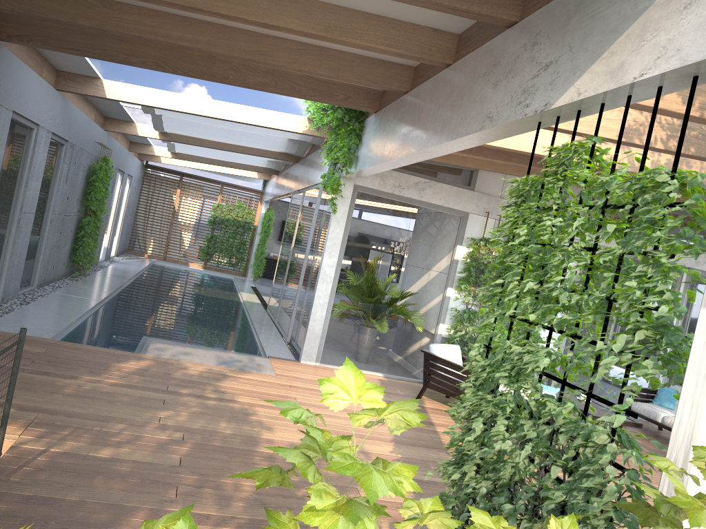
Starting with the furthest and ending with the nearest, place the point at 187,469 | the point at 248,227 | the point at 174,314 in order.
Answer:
the point at 248,227 > the point at 174,314 > the point at 187,469

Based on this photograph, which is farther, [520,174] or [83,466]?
[520,174]

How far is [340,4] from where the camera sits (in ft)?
15.8

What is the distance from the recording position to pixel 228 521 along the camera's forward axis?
361 centimetres

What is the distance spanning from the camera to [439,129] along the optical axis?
502 centimetres

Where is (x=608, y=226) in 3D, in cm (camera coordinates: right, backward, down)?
(111, -266, -17)

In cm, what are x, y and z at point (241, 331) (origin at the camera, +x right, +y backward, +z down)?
(-195, -1073, 118)

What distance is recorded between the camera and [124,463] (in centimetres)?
408

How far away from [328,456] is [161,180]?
21.7m

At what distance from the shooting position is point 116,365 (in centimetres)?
645

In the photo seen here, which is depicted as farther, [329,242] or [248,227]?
[248,227]

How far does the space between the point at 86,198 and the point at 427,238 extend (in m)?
6.91

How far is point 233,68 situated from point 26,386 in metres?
3.95

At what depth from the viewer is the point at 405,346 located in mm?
9111

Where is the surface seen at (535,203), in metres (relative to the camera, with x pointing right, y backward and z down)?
(0.99, -3.33, -0.33)

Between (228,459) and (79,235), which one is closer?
(228,459)

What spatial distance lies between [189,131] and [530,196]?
33.3 feet

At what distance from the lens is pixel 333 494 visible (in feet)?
3.62

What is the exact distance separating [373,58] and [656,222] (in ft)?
13.9

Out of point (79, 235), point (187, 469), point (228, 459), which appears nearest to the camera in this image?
point (187, 469)

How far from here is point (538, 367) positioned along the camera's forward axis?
3.11 meters

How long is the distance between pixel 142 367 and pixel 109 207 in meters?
9.84

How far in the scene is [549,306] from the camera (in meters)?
2.95
